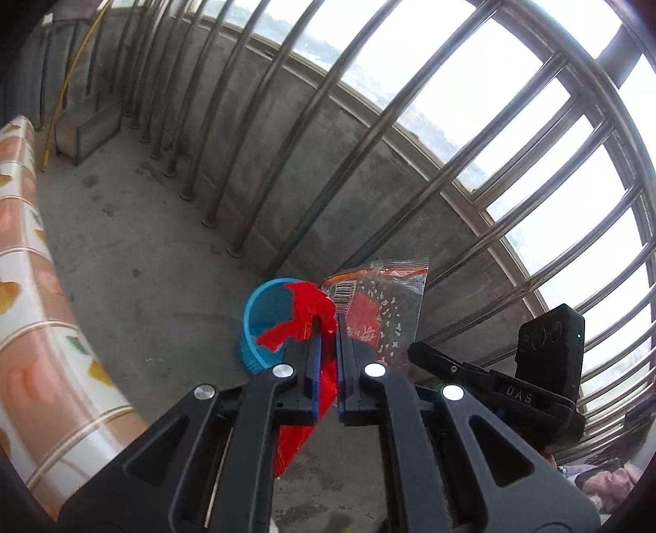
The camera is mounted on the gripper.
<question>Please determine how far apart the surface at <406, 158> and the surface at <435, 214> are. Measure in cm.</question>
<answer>16cm</answer>
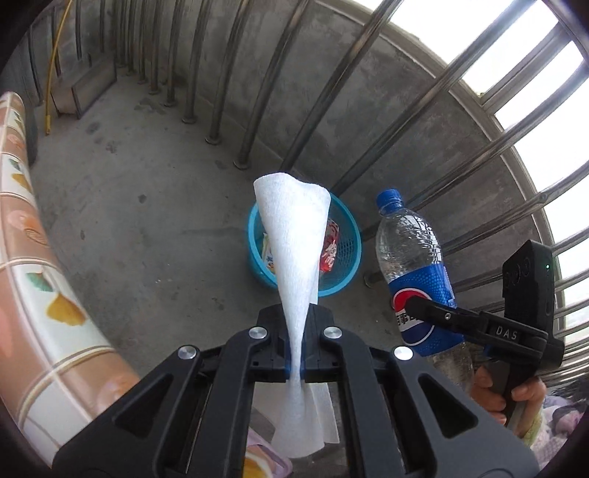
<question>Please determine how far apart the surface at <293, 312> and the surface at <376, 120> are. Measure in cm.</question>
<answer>56cm</answer>
